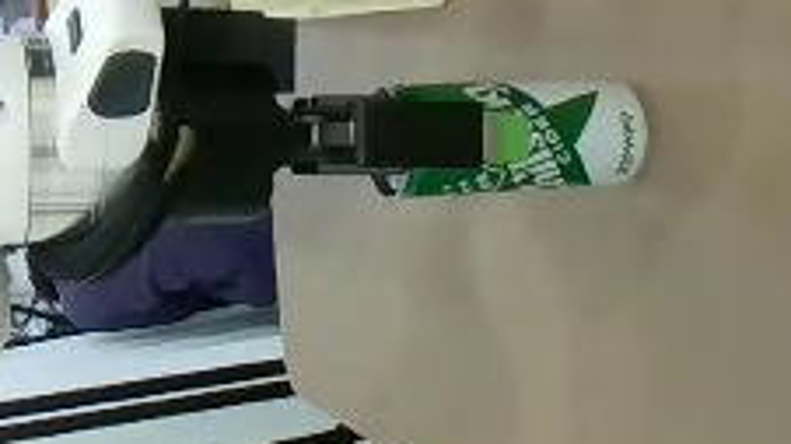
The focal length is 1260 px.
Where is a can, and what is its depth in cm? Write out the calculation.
Position in the image: (551, 134)
Endpoints: (512, 85), (512, 190)
Span in pixels = 190 − 85 = 105 px
Real span ≈ 4.9 cm
Distance from the camera = focal length × real span / span in pixels = 1260 × 4.9 / 105 = 58.8 cm
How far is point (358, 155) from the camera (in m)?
0.534
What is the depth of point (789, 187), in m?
0.518
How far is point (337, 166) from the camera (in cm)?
53.6
